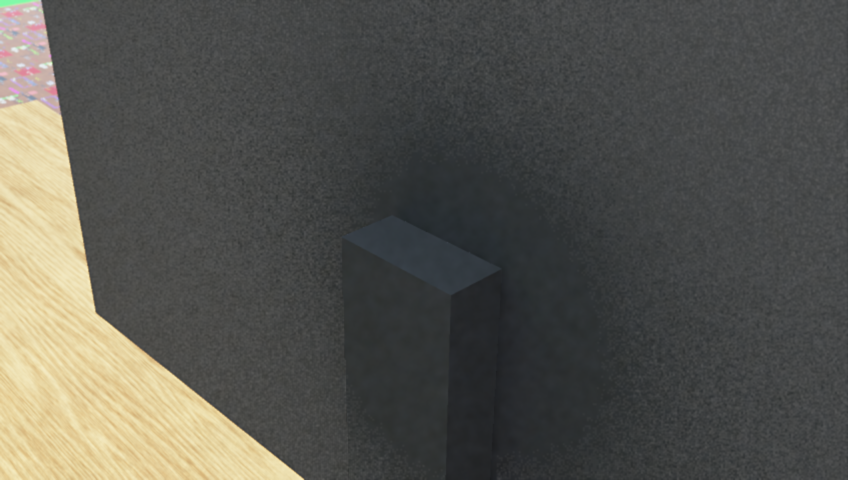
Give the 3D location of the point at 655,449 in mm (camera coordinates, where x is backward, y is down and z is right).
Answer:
(-315, 67, 74)

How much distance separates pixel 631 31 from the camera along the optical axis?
0.270 m

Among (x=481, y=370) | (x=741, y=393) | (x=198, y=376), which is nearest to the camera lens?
(x=741, y=393)

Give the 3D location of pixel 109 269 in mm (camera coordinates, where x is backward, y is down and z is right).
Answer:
(-591, 18, -188)

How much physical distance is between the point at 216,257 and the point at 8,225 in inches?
21.99

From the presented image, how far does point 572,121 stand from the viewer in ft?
0.968

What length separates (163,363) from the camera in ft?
1.899

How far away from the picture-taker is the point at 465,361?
13.43 inches

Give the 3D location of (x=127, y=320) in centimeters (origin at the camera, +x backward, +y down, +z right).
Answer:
(-59.7, 4.9, -17.9)

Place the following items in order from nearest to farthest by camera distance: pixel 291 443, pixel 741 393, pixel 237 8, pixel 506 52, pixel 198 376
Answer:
pixel 741 393 → pixel 506 52 → pixel 237 8 → pixel 291 443 → pixel 198 376

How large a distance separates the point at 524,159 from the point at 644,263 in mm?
51

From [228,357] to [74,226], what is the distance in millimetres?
508

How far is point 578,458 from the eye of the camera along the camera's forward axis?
1.125ft

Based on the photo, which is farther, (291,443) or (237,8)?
(291,443)

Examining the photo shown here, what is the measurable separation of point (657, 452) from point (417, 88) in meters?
0.144

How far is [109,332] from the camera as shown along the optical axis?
0.798m

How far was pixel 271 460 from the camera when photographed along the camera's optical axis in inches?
26.20

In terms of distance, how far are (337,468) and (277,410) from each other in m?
0.047

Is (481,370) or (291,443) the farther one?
(291,443)

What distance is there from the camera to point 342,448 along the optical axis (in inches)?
18.10

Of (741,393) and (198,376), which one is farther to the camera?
(198,376)

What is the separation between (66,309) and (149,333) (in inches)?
11.18

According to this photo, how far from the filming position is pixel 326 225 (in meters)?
0.408
